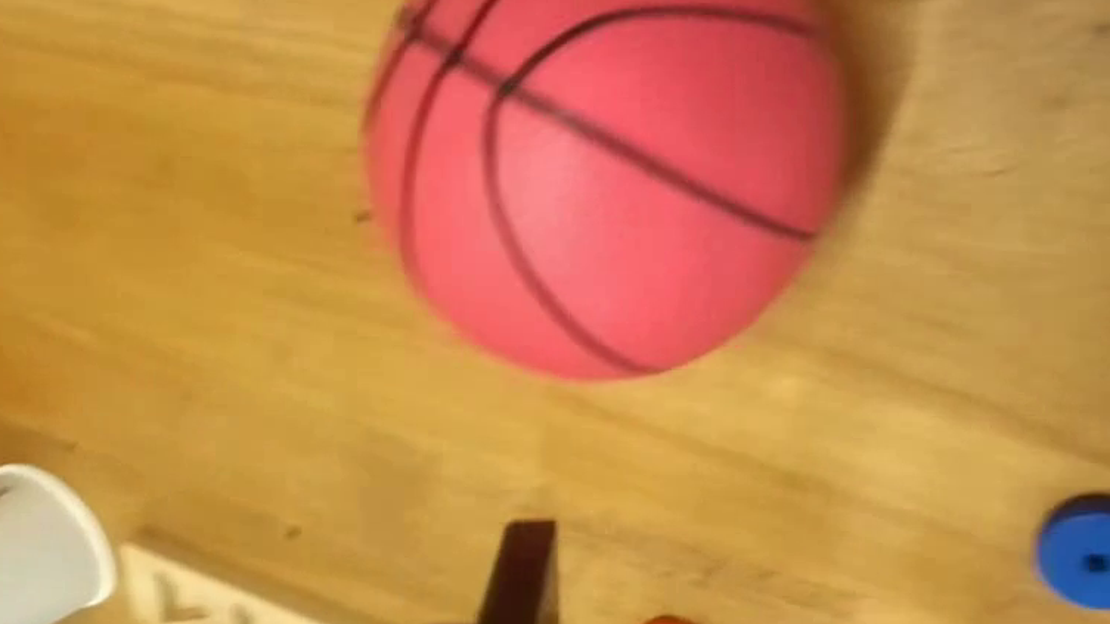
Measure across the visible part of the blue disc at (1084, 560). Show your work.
True span ≈ 3.7 cm
Opposite edges: (1073, 604), (1103, 494)
Apparent span = √((1103 - 1073)² + (604 - 494)²) = 114 px
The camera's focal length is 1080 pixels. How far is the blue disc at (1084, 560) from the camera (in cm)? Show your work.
Distance from the camera = focal length · true span / apparent span = 1080 · 3.7 / 114 = 35.1 cm
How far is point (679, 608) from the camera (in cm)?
42.8
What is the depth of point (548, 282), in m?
0.26
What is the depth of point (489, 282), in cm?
26.2
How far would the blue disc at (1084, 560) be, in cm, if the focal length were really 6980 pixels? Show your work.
Distance from the camera = focal length · true span / apparent span = 6980 · 3.7 / 114 = 226.5 cm
